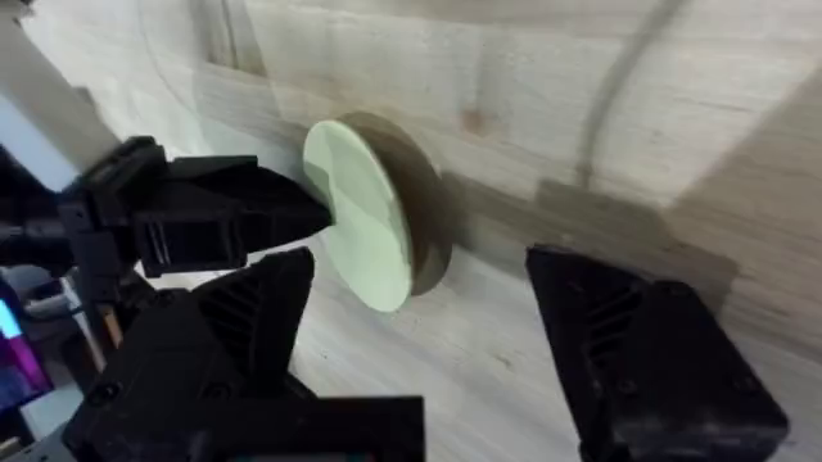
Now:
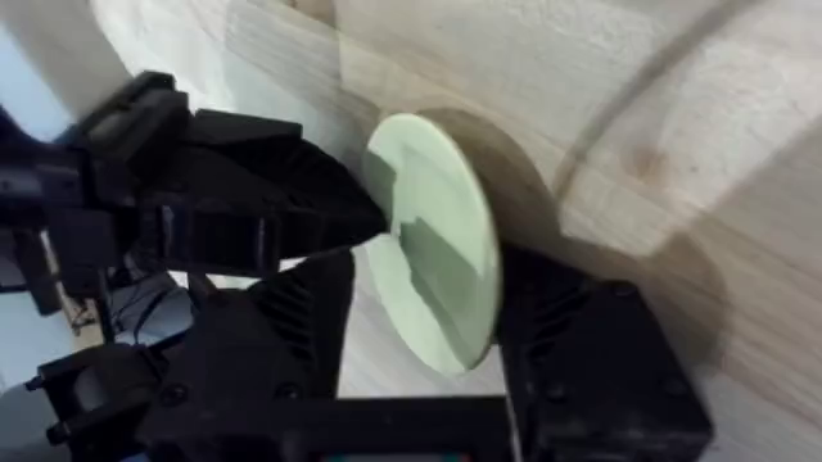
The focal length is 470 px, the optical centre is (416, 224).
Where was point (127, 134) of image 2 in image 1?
[119, 174]
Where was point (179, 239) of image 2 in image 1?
[163, 245]
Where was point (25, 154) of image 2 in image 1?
[50, 206]
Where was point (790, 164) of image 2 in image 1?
[539, 94]
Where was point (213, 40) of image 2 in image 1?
[188, 109]
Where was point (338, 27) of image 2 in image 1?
[267, 76]
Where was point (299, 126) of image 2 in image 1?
[255, 157]
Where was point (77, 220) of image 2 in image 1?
[91, 239]
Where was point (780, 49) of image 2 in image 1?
[509, 22]
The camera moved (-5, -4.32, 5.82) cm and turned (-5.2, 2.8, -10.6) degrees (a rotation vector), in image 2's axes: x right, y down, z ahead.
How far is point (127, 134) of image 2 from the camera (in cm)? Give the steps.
Match in image 1: (119, 174)
Lens distortion: small
Without the rotation = (119, 174) rotated by (5.2, -2.8, 10.6) degrees = (99, 69)
Disparity in y = 69 − 134 = -65 px
Pixels from centre = 69 − 224 = -155 px
Depth = (focal length × move down − pixels from centre × move ahead) / disparity = (470 × (-4.32) − (-155) × 5.82) / (-65) = (-2030.4 − (-902.1)) / (-65) = -1128.3 / (-65) = 17.4 cm
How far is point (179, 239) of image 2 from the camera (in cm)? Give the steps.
Match in image 1: (163, 245)
Lens distortion: small
Without the rotation = (163, 245) rotated by (5.2, -2.8, 10.6) degrees = (136, 152)
Disparity in y = 152 − 239 = -87 px
Pixels from centre = 152 − 224 = -72 px
Depth = (focal length × move down − pixels from centre × move ahead) / disparity = (470 × (-4.32) − (-72) × 5.82) / (-87) = (-2030.4 − (-419.04)) / (-87) = -1611.36 / (-87) = 18.5 cm
